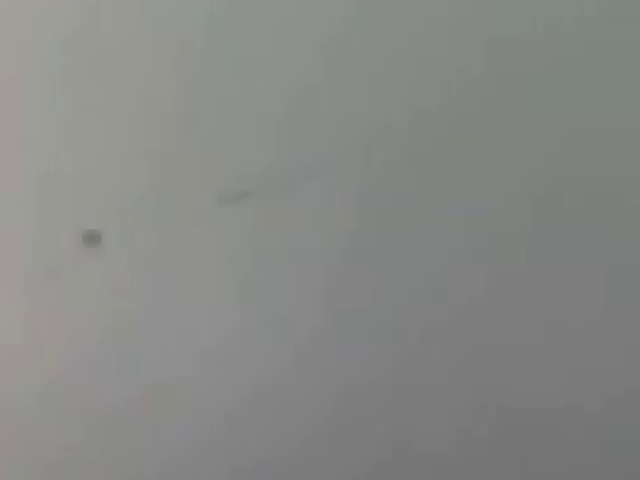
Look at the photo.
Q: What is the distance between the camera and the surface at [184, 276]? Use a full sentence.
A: The surface at [184, 276] lies at roughly 0.305 metres from the camera.
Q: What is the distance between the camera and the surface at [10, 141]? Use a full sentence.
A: The surface at [10, 141] lies at roughly 0.314 metres from the camera.
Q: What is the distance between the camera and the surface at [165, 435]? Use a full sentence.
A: The surface at [165, 435] lies at roughly 0.304 metres from the camera.
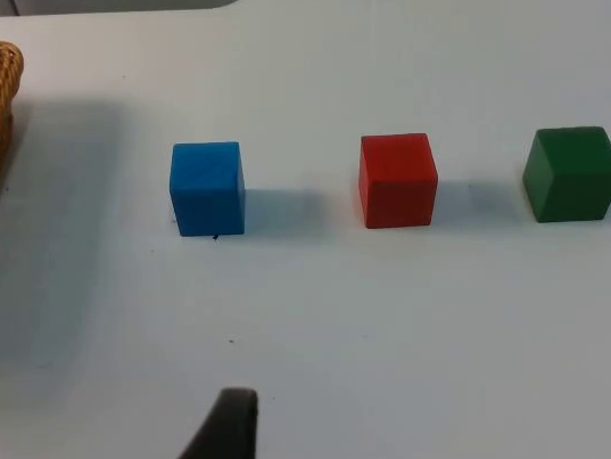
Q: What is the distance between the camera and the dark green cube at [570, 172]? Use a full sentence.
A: The dark green cube at [570, 172] lies at roughly 0.496 metres from the camera.
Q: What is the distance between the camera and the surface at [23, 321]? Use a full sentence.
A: The surface at [23, 321] lies at roughly 0.478 metres from the camera.
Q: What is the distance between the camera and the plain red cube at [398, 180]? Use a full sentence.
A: The plain red cube at [398, 180] lies at roughly 0.495 metres from the camera.
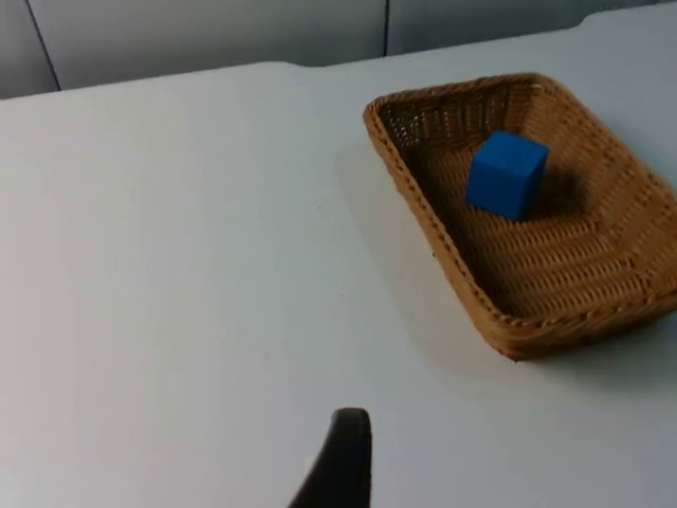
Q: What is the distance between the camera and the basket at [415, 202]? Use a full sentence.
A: The basket at [415, 202] lies at roughly 0.518 metres from the camera.
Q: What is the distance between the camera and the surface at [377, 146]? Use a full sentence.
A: The surface at [377, 146] lies at roughly 0.581 metres from the camera.
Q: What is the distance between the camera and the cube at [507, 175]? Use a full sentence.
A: The cube at [507, 175] lies at roughly 0.548 metres from the camera.
